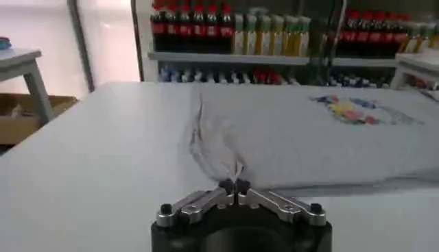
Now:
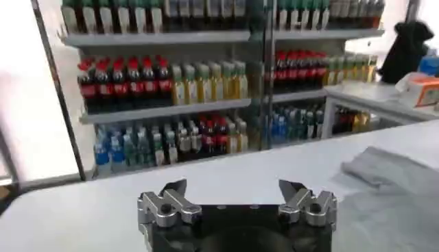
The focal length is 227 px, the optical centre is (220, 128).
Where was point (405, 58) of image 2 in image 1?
out of view
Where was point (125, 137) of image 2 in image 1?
[183, 77]
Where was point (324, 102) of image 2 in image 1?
[393, 74]
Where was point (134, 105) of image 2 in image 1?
[195, 47]
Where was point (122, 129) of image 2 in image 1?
[181, 70]
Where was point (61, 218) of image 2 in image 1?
[133, 96]
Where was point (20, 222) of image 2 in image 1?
[107, 93]
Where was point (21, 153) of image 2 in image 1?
[100, 83]
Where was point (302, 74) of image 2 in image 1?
[374, 38]
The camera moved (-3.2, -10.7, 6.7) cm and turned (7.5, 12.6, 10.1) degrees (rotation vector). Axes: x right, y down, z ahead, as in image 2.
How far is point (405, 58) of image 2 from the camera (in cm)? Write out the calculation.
In image 1: out of view, so can't triangulate
Estimated depth ≈ 123.9 cm
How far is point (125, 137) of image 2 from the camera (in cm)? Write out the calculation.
In image 1: (183, 77)
Lens distortion: small
Without the rotation = (183, 77) rotated by (-7.5, -12.6, -10.1) degrees = (124, 117)
Shift in y = 117 − 137 = -20 px
Pixels from centre = 117 − 128 = -11 px
Depth = (focal length × move down − pixels from centre × move ahead) / shift = (227 × (-10.7) − (-11) × 6.7) / (-20) = (-2428.9 − (-73.7)) / (-20) = -2355.2 / (-20) = 117.8 cm
